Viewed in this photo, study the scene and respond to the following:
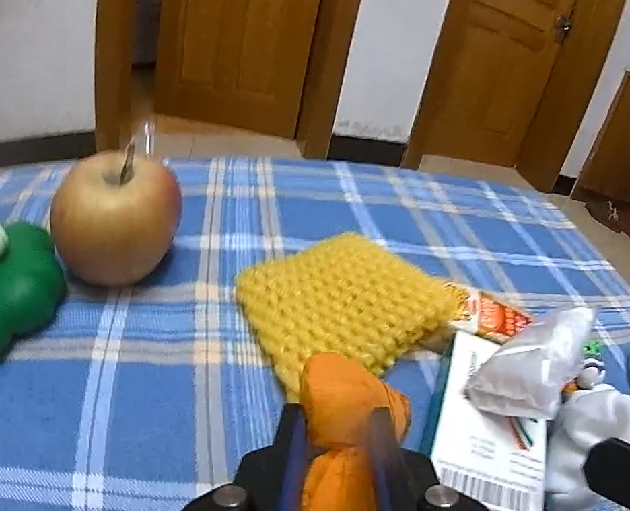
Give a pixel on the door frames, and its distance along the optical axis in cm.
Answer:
[111, 2], 118.3 cm

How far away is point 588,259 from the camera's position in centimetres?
31.8

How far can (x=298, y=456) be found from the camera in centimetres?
9.5

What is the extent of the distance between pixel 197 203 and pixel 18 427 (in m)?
0.185

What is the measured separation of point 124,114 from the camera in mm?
1609

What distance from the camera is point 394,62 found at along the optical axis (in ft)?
5.106

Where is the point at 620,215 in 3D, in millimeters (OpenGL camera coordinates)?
(1979, 336, -2166)

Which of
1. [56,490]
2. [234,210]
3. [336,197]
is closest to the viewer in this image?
[56,490]

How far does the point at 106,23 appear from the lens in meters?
1.230

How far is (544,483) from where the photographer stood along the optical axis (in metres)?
0.119

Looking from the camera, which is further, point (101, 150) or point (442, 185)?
point (101, 150)

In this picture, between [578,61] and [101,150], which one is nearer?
[101,150]

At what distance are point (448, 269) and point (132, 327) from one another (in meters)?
0.188

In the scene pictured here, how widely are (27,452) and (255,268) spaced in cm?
13.4

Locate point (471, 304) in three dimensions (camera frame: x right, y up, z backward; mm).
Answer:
(78, -23, -196)

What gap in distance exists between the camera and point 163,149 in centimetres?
167.0

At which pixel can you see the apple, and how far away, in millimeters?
(116, 218), 169 millimeters

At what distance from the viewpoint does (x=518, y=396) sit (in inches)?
5.18

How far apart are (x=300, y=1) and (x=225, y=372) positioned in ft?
5.909
